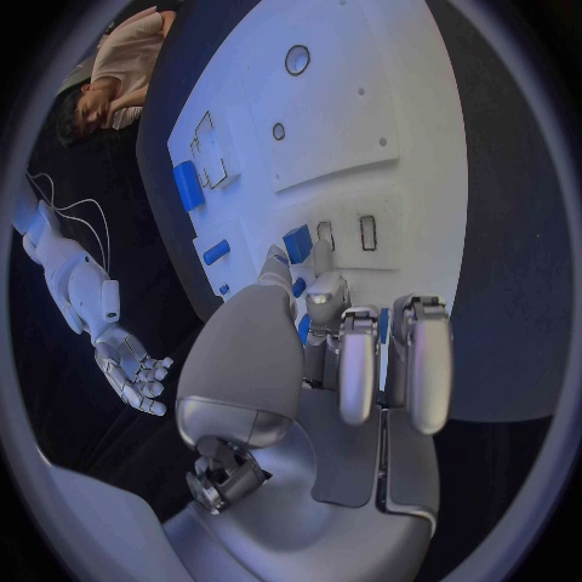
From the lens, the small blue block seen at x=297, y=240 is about 13.4cm away.
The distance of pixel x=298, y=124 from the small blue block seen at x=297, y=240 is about 7.7cm.
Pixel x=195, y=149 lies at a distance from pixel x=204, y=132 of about 2.9cm.
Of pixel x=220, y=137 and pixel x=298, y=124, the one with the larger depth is pixel x=220, y=137.
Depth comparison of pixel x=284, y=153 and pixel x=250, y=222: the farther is pixel x=250, y=222.
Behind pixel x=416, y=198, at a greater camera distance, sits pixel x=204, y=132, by 4.4cm.
